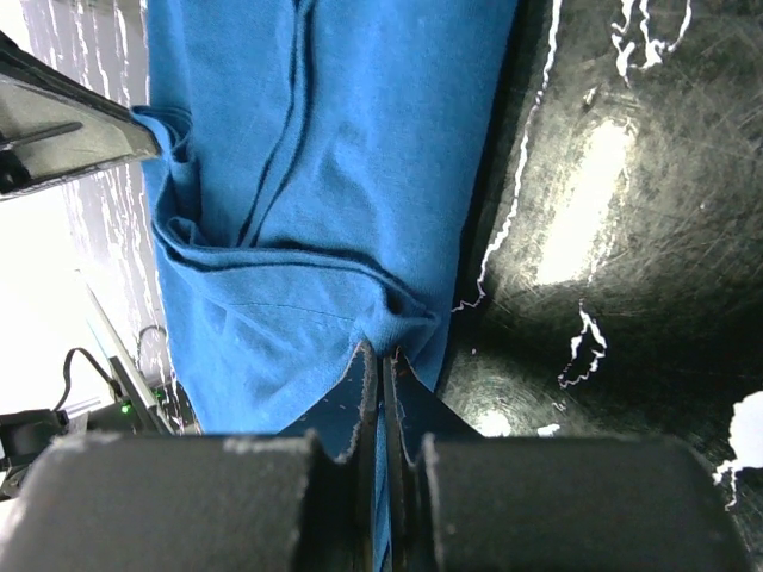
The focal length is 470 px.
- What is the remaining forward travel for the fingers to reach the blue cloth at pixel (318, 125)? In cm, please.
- 6.0 cm
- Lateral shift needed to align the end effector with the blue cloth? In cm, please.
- Left: 2.0 cm
